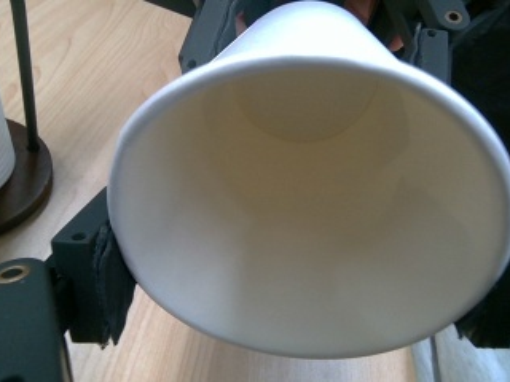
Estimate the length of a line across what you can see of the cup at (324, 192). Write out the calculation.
Real span ≈ 6.9 cm
Edges: (164, 306), (461, 96)
Apparent span = sqrt((461 - 164)^2 + (306 - 96)^2) = 364 px
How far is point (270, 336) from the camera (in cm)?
8.3
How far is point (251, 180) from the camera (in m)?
0.104
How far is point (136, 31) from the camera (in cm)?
41.2
